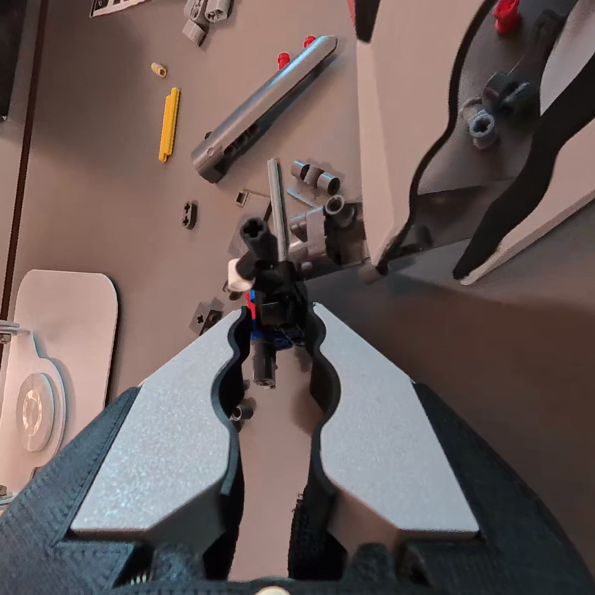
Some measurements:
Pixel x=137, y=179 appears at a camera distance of twenty-six centimetres.
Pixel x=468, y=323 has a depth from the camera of fourteen centimetres.
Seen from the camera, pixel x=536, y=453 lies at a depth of twelve centimetres.
